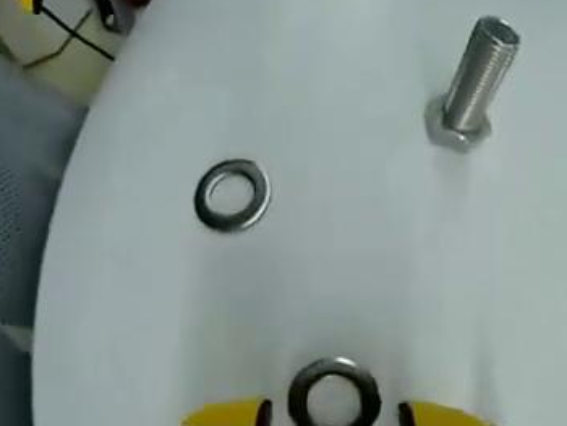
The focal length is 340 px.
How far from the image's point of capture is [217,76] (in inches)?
7.58

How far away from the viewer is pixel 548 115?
154 millimetres

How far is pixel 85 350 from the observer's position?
139 mm

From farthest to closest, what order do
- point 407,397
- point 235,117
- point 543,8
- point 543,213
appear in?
1. point 543,8
2. point 235,117
3. point 543,213
4. point 407,397

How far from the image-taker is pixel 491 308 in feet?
0.392

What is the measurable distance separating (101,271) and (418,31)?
233 mm

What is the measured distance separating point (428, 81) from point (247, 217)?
0.408ft

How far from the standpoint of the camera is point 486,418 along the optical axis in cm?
10.1

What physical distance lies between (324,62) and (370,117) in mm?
49

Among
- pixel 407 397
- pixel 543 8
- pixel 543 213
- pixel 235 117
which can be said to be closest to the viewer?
pixel 407 397

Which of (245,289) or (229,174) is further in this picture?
(229,174)

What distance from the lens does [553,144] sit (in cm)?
14.6

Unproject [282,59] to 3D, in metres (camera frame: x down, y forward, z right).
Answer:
(-0.092, 0.191, -0.002)

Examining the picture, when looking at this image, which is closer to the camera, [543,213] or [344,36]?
[543,213]

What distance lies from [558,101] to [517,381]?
0.564ft

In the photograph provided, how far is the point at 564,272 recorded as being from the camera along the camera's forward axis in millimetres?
119

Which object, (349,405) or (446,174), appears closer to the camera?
(349,405)

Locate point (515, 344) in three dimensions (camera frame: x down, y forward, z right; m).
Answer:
(0.053, 0.112, 0.096)

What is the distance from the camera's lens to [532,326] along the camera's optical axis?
0.113m

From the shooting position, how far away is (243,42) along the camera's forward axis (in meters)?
0.203

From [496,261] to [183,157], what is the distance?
157mm

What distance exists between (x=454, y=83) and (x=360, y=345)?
0.389ft

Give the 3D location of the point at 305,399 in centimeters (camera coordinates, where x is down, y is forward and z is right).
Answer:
(7.1, 11.7, 0.7)
